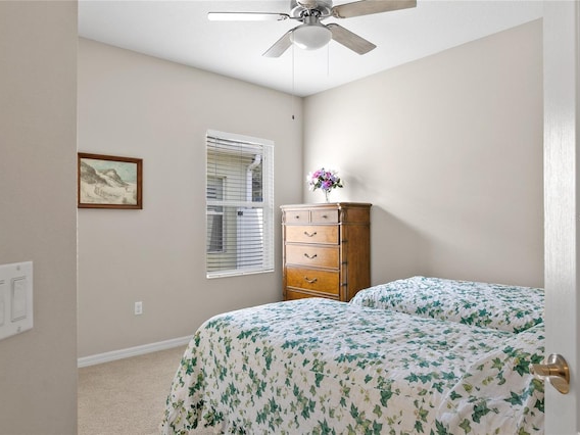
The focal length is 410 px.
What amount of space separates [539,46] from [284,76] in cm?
237

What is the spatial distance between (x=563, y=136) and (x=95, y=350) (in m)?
3.77

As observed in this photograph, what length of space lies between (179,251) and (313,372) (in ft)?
8.67

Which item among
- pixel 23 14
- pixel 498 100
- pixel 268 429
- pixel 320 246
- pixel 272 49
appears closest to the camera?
pixel 23 14

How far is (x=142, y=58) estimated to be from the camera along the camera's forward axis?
152 inches

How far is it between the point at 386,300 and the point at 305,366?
150 centimetres

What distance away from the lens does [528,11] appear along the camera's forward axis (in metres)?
3.16

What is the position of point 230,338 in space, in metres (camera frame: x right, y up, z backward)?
(-0.32, -0.65, -2.21)

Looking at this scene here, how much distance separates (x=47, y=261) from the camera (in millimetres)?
803

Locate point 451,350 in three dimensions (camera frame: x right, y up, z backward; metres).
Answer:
(0.70, -0.58, -1.79)

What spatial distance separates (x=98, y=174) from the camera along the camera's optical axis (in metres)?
3.57

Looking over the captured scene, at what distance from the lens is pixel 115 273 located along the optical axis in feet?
12.0

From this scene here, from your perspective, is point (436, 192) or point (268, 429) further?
point (436, 192)

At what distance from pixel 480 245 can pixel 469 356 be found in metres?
2.18

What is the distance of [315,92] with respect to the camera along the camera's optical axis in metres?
5.06

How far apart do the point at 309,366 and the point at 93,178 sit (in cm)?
268

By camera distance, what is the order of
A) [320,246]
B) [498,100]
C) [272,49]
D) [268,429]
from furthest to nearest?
1. [320,246]
2. [498,100]
3. [272,49]
4. [268,429]

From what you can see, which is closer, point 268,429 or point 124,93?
point 268,429

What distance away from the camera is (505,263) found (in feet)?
11.4

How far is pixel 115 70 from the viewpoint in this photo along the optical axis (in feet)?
12.1

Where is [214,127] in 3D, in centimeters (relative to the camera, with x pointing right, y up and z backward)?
(-80, 97, -439)

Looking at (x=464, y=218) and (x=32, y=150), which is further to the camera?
(x=464, y=218)

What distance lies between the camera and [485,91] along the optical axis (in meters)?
3.62
